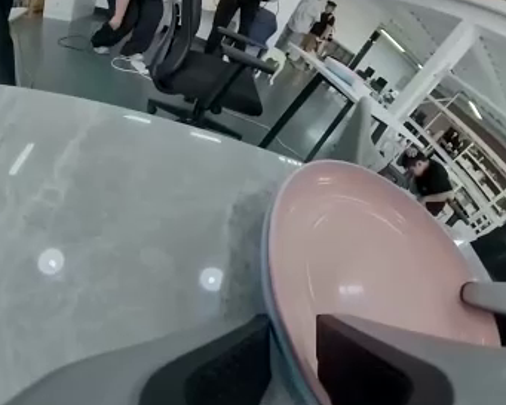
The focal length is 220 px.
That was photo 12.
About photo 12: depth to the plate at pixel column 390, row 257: 20cm
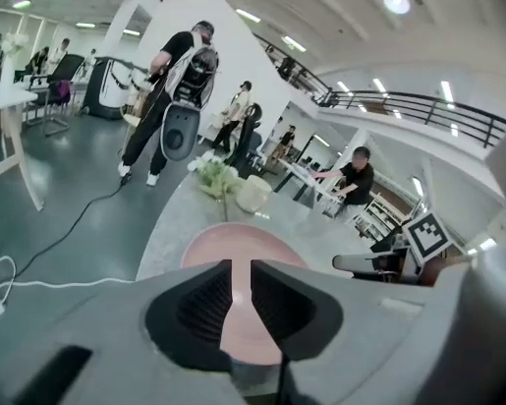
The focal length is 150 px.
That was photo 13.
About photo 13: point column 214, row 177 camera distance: 43cm
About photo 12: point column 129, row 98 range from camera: 143cm
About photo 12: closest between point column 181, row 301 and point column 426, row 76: point column 181, row 301
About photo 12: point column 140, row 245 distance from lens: 13cm
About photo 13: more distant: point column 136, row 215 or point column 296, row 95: point column 296, row 95
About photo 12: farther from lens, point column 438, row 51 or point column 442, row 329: point column 438, row 51
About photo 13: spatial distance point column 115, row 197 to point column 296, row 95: 579cm
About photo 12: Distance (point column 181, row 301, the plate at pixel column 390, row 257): 20cm
